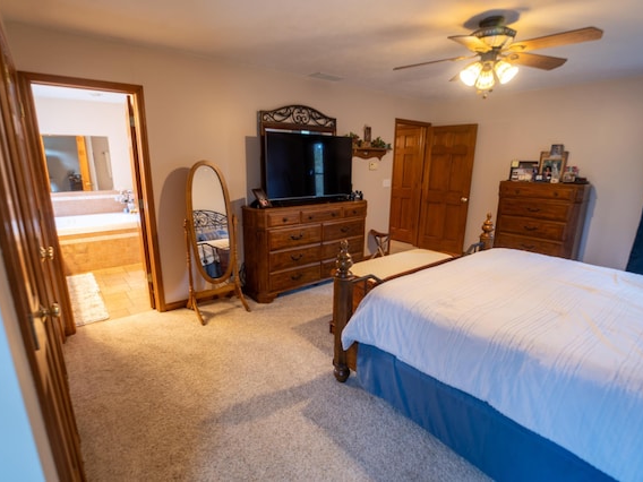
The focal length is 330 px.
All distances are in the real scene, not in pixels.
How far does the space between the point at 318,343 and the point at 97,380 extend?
1.64 meters

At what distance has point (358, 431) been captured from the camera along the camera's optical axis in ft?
6.16

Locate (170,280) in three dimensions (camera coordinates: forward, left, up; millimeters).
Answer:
(3276, 1538, -398)

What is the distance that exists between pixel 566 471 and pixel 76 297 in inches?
172

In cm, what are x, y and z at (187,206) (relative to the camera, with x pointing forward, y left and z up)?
(308, 128, 33)

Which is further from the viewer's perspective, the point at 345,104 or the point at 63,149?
the point at 63,149

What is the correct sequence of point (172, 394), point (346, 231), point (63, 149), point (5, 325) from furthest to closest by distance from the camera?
point (63, 149) > point (346, 231) > point (172, 394) > point (5, 325)

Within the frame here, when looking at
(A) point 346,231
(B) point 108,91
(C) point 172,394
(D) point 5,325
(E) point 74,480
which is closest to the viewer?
(D) point 5,325

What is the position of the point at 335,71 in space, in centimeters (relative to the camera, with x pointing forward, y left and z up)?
(357, -15, 184)

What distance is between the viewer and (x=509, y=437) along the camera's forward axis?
1473 mm

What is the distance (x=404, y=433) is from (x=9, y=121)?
7.83ft

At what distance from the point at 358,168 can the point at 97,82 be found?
305 cm

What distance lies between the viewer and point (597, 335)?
4.85ft

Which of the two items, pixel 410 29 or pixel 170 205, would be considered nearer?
pixel 410 29

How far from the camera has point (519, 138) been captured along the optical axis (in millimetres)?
4606

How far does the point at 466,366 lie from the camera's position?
1.53m

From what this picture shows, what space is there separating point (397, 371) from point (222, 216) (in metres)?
2.31

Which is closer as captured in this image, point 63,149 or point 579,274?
point 579,274

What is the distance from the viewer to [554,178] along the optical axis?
424 cm

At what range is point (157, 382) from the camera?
2.25m

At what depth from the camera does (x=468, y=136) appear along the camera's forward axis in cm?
496

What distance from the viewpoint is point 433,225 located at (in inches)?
220

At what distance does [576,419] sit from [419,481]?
77cm
